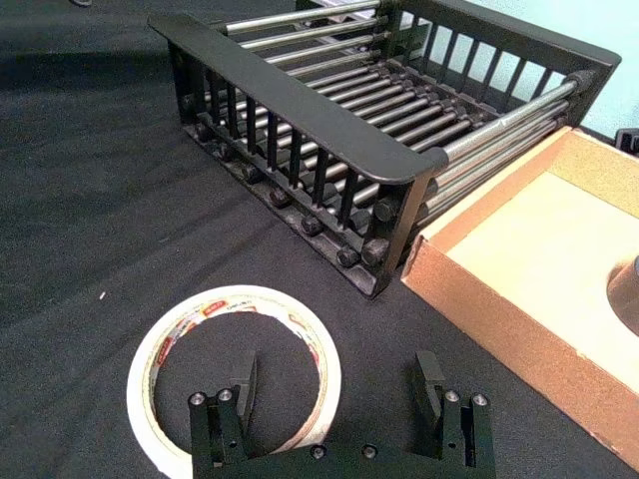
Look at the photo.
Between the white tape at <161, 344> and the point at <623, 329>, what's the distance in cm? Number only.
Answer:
25.0
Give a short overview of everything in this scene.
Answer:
A black rack with metal rods stands on a dark cloth, next to an open cardboard box holding a round brownish object that is partly cut off. A roll of pale tape lies flat in the foreground, near the two black jaws of a gripper.
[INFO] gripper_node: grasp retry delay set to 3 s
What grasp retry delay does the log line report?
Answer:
The grasp retry delay is 3 s.
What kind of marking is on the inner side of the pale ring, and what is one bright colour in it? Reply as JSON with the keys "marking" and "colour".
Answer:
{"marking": "printed label", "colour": "red"}
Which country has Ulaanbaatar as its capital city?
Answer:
Ulaanbaatar is the capital of Mongolia.
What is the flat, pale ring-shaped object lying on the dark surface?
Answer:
A roll of tape
